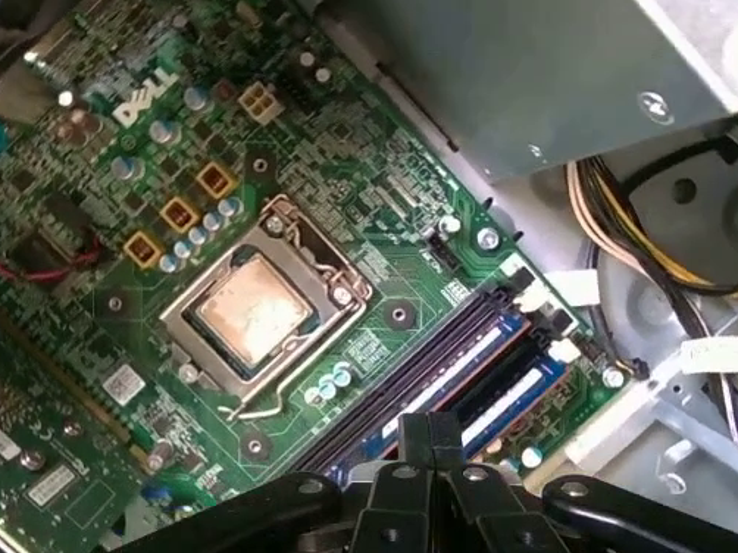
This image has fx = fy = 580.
**distance from camera to the motherboard seen at column 131, row 196? (in centimetres) No need to be exact.**
21

**So how far away from us is point column 68, row 299 in this picture? (in centimetres) No need to be exact.**
22

**How much distance separates the camera from point column 728, row 100? (in centimetres) No need to be exact.**
7

**is point column 91, row 219 closer than 50 centimetres to the camera
Return a boolean.**
True

**Measure the motherboard seen at column 131, row 196 to point column 728, row 100, straight line. (in centimetres) No need to be exact.**
19

**is point column 109, row 6 further away than 13 centimetres from cam
Return a boolean.**
True

**How far away does point column 697, row 146 sit from the point where this was shot? (in centimetres) No need to be exact.**
22

**Distance of point column 149, row 381 from the lens? (in centimetres) No need to be exact.**
22

